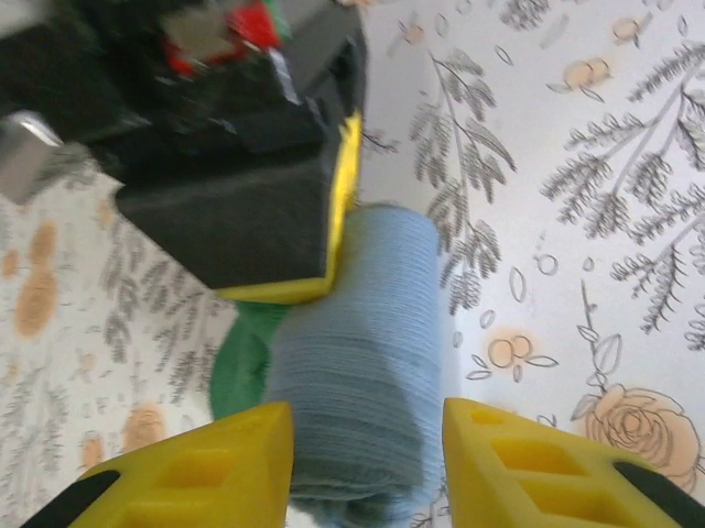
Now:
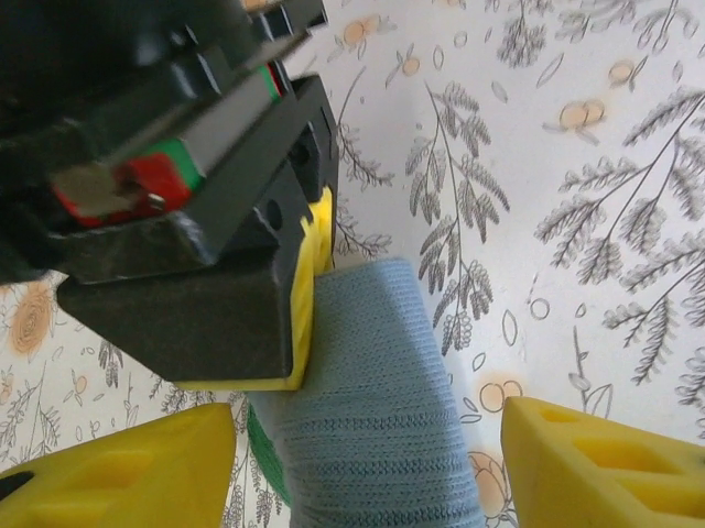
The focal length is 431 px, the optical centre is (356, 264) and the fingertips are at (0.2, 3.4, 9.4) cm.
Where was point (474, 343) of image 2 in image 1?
[482, 301]
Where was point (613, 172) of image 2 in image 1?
[618, 127]
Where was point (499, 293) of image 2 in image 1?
[506, 251]
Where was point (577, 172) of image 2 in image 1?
[582, 129]
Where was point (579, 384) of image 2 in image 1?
[588, 336]
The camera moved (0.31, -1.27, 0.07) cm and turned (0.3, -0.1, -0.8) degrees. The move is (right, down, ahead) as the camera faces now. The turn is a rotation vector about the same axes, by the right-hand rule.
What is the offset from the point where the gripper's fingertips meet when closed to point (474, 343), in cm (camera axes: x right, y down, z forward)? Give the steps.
Same point in image 1: (482, 301)
Lens distortion: small
Corrected for the turn = (482, 301) rotated by (-0.3, 0.1, 0.8) degrees = (482, 305)
Parallax in y = 305 - 343 = -38 px
Pixels from centre = 305 - 264 = 41 px
Depth = (focal length * move down - pixels from centre * move ahead) / parallax = (431 * (-1.27) - 41 * 0.07) / (-38) = (-547.37 - 2.87) / (-38) = -550.24 / (-38) = 14.5 cm
Right of the camera = (x - centre x) * depth / focal length = (474 - 356) * 14.5 / 431 = 4.0 cm
Down from the camera = (y - centre y) * depth / focal length = (343 - 264) * 14.5 / 431 = 2.7 cm
From the fingertips = (right, down, depth) - fingertips = (4.0, 2.7, 14.5) - (0.2, 3.4, 9.4) = (3.8, -0.7, 5.1) cm
Between the fingers? no
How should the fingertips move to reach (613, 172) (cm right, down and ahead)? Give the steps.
Same point in image 1: (618, 127)
Lens distortion: small
Corrected for the turn = (618, 127) rotated by (-0.3, 0.1, 0.8) degrees = (620, 133)
Parallax in y = 133 - 172 = -39 px
Pixels from centre = 133 - 264 = -131 px
Depth = (focal length * move down - pixels from centre * move ahead) / parallax = (431 * (-1.27) - (-131) * 0.07) / (-39) = (-547.37 - (-9.17)) / (-39) = -538.2 / (-39) = 13.8 cm
Right of the camera = (x - centre x) * depth / focal length = (613 - 356) * 13.8 / 431 = 8.2 cm
Down from the camera = (y - centre y) * depth / focal length = (172 - 264) * 13.8 / 431 = -2.9 cm
From the fingertips = (right, down, depth) - fingertips = (8.2, -2.9, 13.8) - (0.2, 3.4, 9.4) = (8.0, -6.3, 4.4) cm
Between the fingers? no
